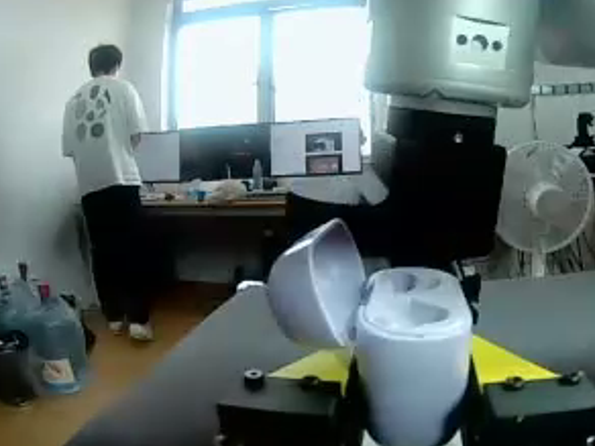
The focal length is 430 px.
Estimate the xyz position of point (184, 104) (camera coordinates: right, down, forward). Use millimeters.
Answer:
(-920, -885, 3212)

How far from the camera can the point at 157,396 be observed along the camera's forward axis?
1.248 ft

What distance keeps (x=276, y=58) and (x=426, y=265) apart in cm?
299.0

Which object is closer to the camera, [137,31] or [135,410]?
[135,410]

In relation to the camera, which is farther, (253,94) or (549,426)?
(253,94)

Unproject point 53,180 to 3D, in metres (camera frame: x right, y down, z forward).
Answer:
(-1.562, -0.212, 2.391)

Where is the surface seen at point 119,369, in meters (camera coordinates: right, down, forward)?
(-0.906, 0.715, 1.899)

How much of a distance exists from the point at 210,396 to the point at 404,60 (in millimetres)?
337

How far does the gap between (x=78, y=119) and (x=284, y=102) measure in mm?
1528

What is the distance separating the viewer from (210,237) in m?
3.061

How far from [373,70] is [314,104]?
9.250 ft

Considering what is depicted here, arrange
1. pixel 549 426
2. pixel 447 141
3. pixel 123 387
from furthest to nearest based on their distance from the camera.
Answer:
pixel 123 387 → pixel 447 141 → pixel 549 426

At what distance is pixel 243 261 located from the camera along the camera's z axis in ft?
9.876

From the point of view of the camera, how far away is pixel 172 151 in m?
2.712

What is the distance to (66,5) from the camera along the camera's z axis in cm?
230.0

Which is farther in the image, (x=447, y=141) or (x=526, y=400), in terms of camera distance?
(x=447, y=141)

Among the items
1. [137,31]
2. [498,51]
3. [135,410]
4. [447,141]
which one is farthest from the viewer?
[137,31]

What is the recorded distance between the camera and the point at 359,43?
8.994ft

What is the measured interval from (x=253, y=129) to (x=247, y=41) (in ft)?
2.851

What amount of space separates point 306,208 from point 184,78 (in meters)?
3.285

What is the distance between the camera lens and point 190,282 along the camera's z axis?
3.217 meters

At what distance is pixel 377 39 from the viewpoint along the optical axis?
0.195 m

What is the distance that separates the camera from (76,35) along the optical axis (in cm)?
244.2
